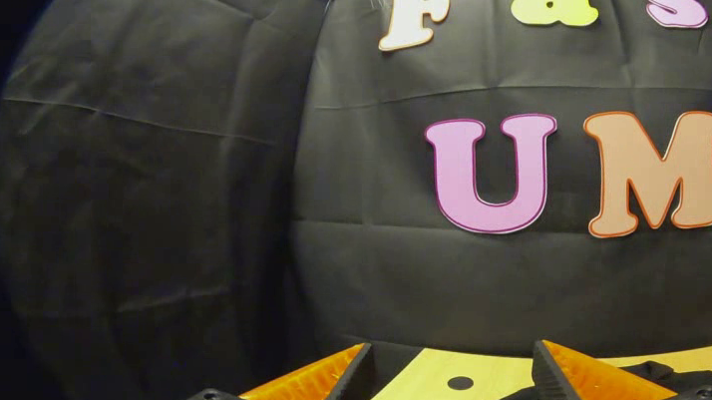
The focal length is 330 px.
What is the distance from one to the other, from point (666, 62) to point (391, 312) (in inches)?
38.66

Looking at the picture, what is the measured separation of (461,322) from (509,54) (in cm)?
74.7

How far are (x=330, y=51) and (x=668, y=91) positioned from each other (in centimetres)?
103.0

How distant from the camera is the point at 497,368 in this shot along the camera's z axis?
1.694 ft

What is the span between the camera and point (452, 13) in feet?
2.408

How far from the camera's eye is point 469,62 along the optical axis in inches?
27.10

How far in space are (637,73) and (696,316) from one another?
0.663 metres

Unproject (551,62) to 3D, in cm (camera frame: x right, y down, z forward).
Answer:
(42.4, -37.1, 55.8)

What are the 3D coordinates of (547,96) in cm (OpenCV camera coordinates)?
(40.5, -26.6, 56.2)

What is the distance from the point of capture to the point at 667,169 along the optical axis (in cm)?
39.7

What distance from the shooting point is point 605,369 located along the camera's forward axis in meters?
0.077

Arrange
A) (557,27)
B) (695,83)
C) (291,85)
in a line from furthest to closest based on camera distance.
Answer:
1. (291,85)
2. (557,27)
3. (695,83)

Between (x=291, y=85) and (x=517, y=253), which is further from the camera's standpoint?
(x=291, y=85)

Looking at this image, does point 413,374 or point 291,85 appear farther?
point 291,85

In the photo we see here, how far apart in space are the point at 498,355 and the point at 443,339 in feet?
0.460

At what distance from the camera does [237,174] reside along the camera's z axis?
29.08 inches

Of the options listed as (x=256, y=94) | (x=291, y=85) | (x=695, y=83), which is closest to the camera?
(x=695, y=83)

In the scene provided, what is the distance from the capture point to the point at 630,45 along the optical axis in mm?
436

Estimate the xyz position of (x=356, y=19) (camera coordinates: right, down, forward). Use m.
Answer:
(-0.051, -0.715, 0.959)

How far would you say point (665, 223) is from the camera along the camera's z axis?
400mm

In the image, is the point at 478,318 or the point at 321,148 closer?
the point at 478,318

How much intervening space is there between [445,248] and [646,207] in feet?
1.502

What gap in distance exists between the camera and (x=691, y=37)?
322 millimetres
